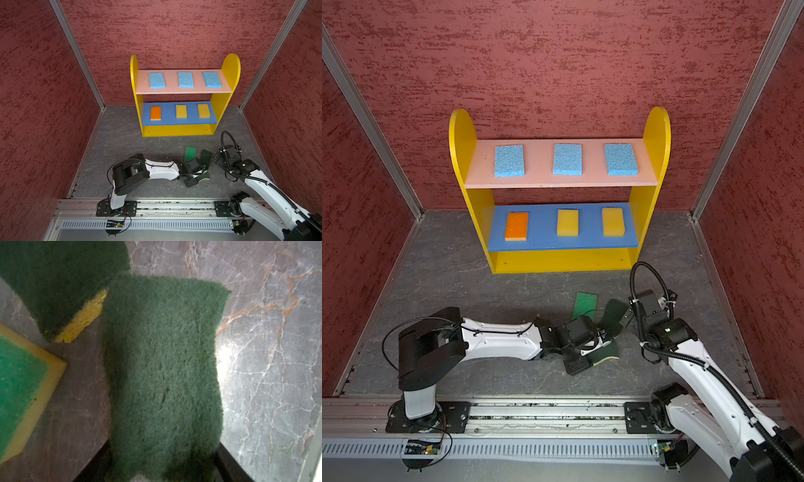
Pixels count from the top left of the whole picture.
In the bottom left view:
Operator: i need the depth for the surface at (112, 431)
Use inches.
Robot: 2.8 inches.
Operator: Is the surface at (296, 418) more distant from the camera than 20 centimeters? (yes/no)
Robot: No.
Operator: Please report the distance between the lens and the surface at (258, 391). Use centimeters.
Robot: 9.8 centimeters.
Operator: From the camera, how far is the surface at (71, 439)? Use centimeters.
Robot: 9.9 centimeters.
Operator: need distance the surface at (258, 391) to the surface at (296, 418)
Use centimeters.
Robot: 3.3 centimeters.
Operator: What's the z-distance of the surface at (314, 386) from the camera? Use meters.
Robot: 0.097 meters.
